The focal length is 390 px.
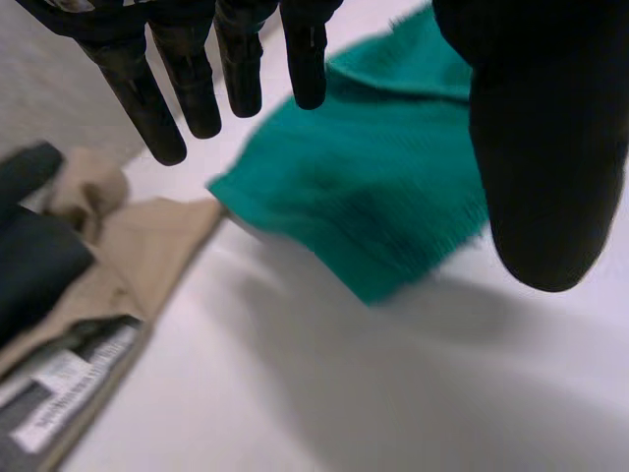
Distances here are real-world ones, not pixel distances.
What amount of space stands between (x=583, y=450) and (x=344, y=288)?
0.328 feet

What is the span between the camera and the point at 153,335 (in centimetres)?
21.9

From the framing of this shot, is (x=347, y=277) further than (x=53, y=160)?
No

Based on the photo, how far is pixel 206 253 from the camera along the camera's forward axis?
25.1 centimetres

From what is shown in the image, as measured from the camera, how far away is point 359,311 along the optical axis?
0.538 feet

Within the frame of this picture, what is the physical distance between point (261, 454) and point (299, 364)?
0.117 ft

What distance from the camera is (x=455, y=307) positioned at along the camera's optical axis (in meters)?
0.147

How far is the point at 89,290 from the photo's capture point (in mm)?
245

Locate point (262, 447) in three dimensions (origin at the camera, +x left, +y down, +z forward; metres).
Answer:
(0.019, 0.077, 0.141)

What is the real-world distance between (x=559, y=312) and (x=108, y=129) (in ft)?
2.013

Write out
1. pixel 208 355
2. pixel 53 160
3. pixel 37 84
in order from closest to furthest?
1. pixel 208 355
2. pixel 53 160
3. pixel 37 84

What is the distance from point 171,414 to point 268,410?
0.174 ft

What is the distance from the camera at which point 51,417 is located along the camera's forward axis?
0.632 feet

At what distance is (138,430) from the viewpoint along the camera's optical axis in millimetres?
176

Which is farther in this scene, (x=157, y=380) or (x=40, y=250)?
(x=40, y=250)

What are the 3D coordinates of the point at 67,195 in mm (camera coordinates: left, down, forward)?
(204, -36, 315)

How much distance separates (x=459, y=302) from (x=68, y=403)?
0.653ft

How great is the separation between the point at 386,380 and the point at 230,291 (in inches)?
4.17

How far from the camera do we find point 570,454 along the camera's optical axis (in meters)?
0.103

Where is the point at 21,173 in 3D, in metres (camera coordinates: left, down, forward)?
(0.229, -0.051, 0.297)

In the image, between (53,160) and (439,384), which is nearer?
(439,384)

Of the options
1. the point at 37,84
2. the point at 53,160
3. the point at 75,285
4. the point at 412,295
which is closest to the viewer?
the point at 412,295

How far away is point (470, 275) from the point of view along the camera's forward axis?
0.152 m
